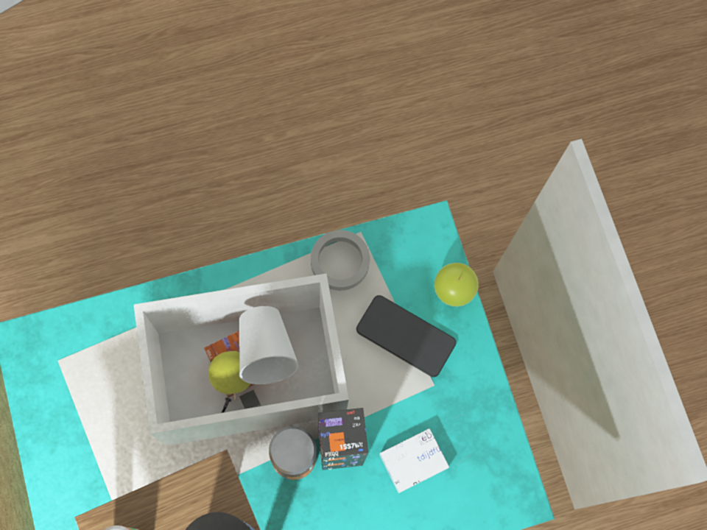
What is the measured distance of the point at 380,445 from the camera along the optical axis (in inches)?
68.57

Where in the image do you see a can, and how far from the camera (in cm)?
(292, 453), 162.4 cm

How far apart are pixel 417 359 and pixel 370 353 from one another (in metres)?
0.080

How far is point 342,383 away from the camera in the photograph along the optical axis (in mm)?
1595

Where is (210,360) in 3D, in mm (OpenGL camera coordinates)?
(-231, -154, -1698)

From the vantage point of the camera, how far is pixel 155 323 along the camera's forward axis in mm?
1704

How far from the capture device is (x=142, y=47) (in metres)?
2.714

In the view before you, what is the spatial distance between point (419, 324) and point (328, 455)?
347mm

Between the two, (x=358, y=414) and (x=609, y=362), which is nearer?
(x=358, y=414)

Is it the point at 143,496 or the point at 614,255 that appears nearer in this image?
the point at 143,496

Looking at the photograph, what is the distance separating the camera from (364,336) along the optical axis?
1.782 m

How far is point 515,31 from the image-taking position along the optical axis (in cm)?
276.3

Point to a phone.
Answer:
[406,336]

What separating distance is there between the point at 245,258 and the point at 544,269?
2.164 feet

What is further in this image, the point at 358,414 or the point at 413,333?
the point at 413,333

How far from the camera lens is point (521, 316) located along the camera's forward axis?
2425mm

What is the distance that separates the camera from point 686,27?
2.783 metres

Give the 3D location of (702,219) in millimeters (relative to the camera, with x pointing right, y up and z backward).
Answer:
(874, 113, -2637)

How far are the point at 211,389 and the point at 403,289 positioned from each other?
367 millimetres
